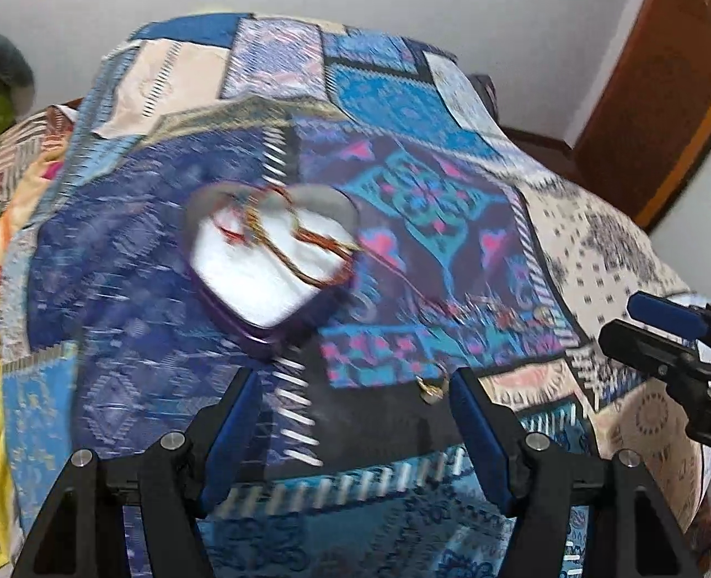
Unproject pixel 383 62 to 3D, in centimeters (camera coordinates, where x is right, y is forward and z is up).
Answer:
(5.4, 55.4, 44.3)

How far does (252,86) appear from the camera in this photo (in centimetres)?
42.9

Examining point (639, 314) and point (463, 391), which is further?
point (639, 314)

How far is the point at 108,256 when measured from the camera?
165 millimetres

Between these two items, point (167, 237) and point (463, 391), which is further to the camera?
point (167, 237)

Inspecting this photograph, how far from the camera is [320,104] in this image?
1.273 ft

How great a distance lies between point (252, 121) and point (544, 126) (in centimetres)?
208.9

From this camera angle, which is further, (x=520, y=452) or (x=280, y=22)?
(x=280, y=22)

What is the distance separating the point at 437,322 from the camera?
0.206 meters

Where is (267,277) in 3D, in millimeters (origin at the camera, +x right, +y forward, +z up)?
(-42, 157, 5)

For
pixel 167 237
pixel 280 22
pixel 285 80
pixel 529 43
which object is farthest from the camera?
pixel 529 43

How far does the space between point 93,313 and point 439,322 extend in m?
0.207

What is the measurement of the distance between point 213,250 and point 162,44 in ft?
1.735

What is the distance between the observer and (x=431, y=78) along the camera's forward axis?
583mm

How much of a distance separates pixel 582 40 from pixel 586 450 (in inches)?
82.43

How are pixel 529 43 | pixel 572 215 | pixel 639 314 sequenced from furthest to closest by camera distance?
pixel 529 43 → pixel 572 215 → pixel 639 314

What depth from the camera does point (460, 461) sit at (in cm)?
15.0

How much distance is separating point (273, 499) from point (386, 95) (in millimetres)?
582

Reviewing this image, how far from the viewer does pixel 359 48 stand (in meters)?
0.552

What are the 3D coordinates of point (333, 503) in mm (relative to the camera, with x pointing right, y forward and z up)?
(-9, 124, -92)

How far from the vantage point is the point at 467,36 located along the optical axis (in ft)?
3.843

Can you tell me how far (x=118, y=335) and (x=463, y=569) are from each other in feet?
0.674

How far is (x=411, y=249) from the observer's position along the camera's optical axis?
222 mm
